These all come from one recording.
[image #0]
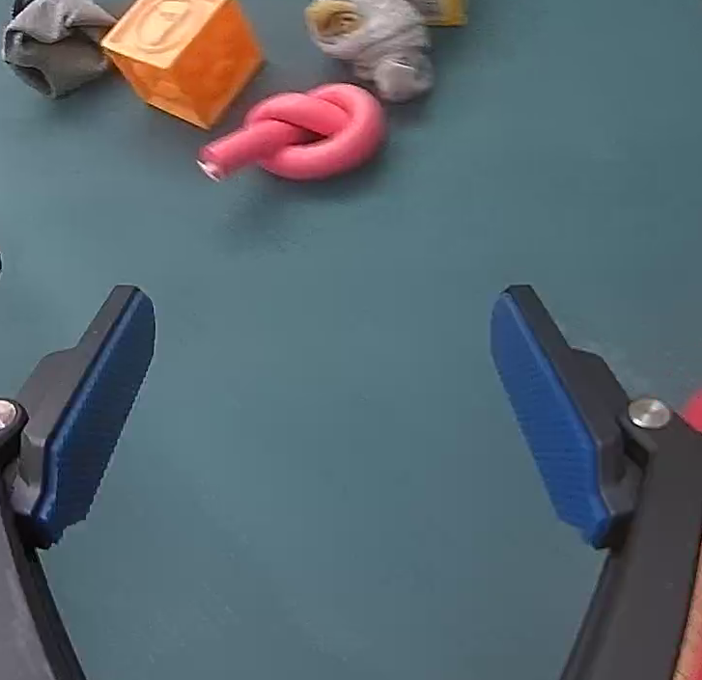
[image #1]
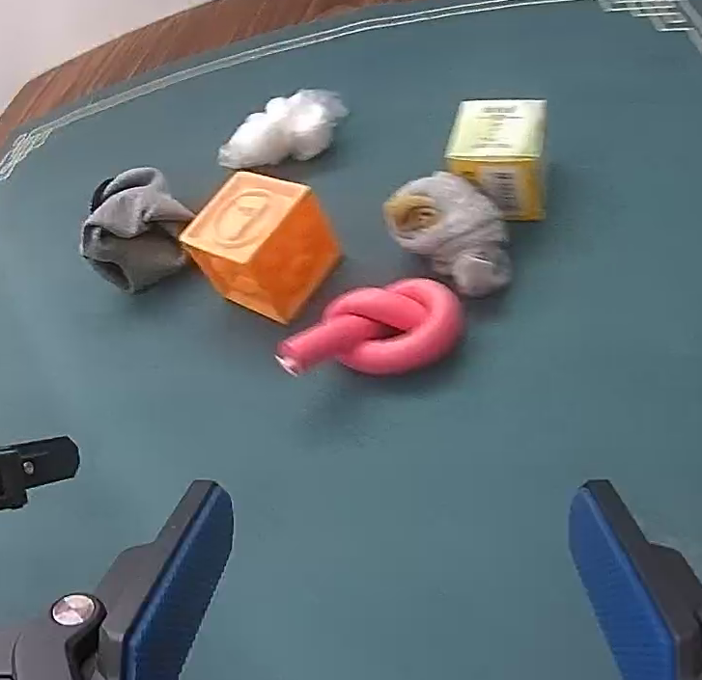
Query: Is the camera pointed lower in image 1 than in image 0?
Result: no
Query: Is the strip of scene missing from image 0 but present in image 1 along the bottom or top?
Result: top
